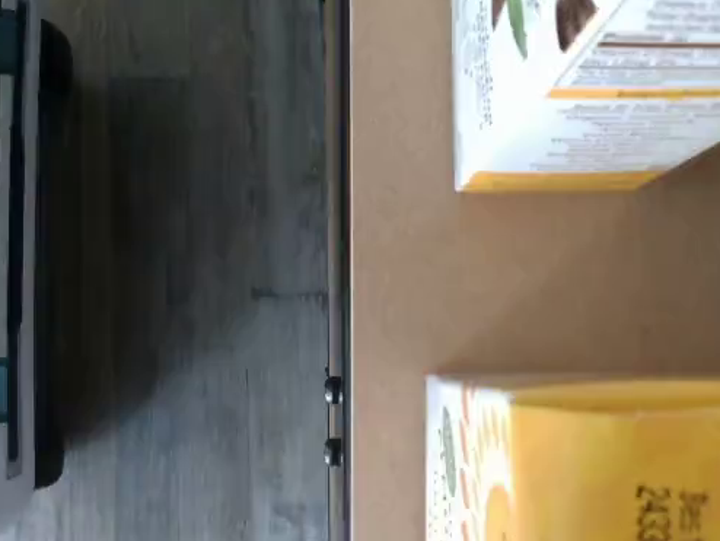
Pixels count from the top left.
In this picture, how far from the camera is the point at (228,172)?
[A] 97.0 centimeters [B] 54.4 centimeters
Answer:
[A]
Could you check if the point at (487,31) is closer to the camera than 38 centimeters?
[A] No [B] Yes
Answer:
[B]
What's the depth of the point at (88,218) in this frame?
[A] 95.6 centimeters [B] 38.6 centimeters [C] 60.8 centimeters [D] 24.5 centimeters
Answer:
[A]
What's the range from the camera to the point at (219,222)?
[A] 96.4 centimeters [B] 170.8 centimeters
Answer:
[A]
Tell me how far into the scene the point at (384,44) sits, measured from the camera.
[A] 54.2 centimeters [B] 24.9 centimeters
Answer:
[B]
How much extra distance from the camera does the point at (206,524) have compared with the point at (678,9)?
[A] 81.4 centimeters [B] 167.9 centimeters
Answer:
[A]
